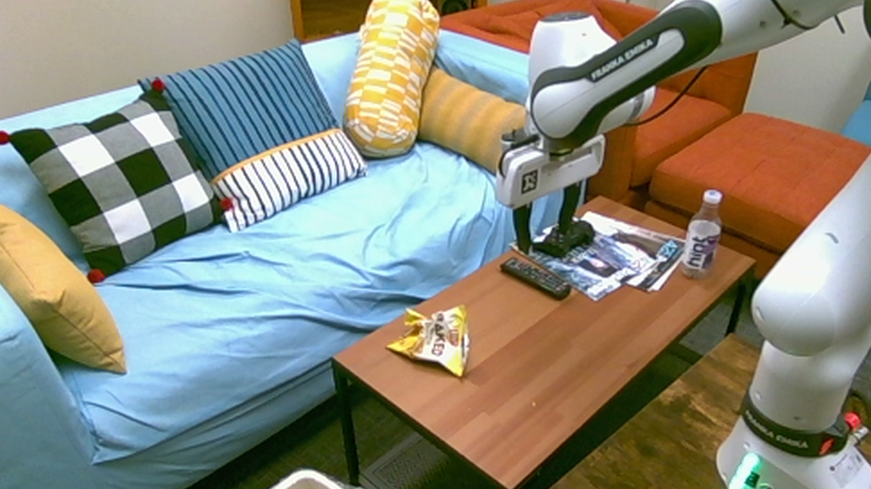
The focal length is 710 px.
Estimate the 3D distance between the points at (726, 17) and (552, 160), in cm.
35.7
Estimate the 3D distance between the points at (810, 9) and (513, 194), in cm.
43.8
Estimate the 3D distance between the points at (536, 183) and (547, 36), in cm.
20.6
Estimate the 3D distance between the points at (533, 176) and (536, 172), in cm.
0.9
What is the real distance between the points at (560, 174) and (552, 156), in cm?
4.5
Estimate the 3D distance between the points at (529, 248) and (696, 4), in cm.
46.4
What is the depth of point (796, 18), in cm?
70.3
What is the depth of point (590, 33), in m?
0.912
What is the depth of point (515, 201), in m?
1.014
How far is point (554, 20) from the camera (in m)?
0.920
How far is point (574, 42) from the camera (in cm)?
91.6
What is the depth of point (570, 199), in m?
1.114
